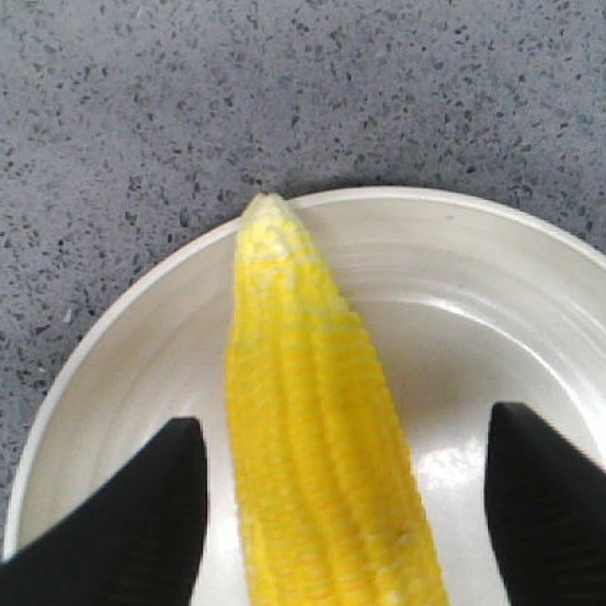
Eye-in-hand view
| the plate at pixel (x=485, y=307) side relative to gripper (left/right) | Right. |
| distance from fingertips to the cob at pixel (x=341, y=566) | 4 centimeters. |
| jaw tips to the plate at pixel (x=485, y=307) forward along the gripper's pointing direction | 9 centimeters. |
